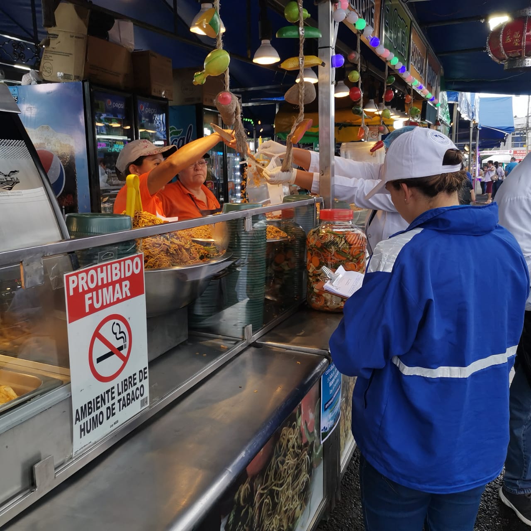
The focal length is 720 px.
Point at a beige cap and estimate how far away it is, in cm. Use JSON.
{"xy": [140, 152], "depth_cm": 314.4}
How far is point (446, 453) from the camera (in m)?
1.880
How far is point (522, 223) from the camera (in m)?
2.531
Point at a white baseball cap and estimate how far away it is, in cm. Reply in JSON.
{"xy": [415, 158], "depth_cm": 190.9}
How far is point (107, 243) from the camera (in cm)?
169.0
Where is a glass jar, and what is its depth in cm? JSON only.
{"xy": [333, 255], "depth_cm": 246.4}
